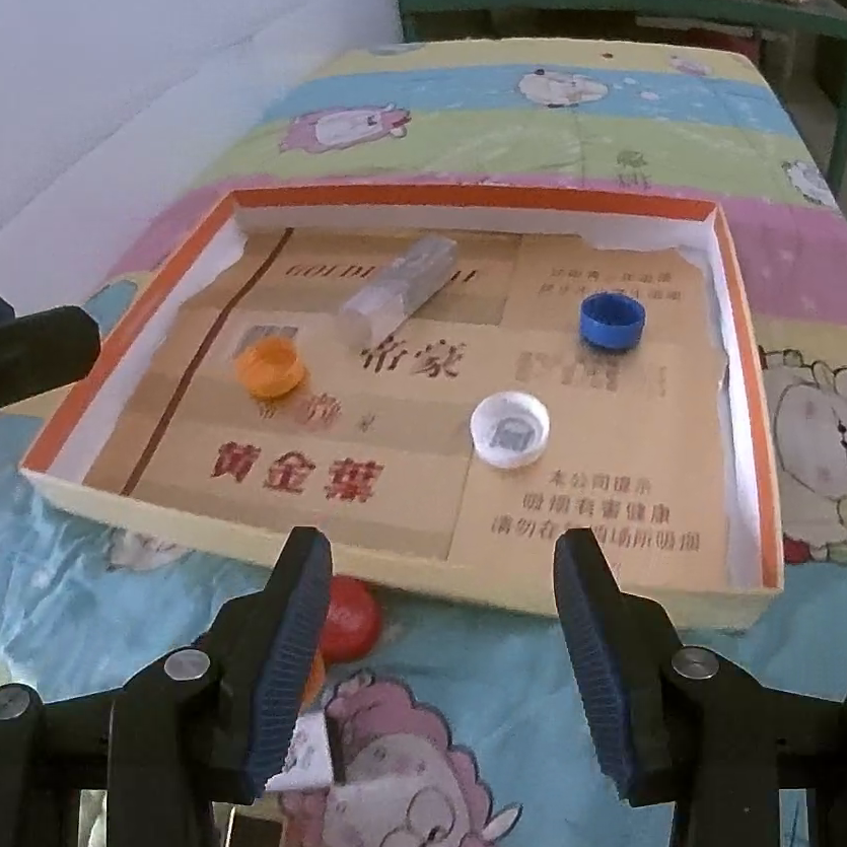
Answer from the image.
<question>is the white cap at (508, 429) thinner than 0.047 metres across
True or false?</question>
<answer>True</answer>
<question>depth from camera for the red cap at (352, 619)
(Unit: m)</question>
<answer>0.195</answer>
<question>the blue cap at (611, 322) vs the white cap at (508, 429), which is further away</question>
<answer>blue cap</answer>
